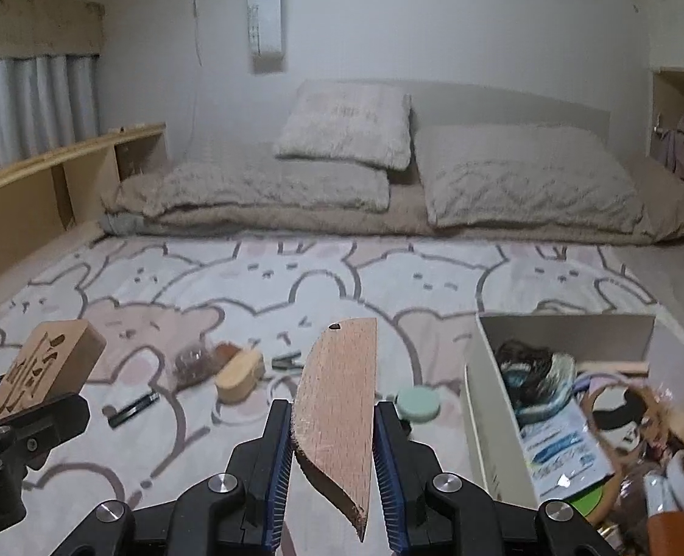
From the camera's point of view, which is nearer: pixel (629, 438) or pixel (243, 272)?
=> When pixel (629, 438) and pixel (243, 272) are compared by distance to the camera, the closer is pixel (629, 438).
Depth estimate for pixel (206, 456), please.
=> From where the picture was taken, pixel (206, 456) is about 34.8cm away.
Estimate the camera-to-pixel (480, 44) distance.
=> The camera sees pixel (480, 44) at a depth of 107.0cm.
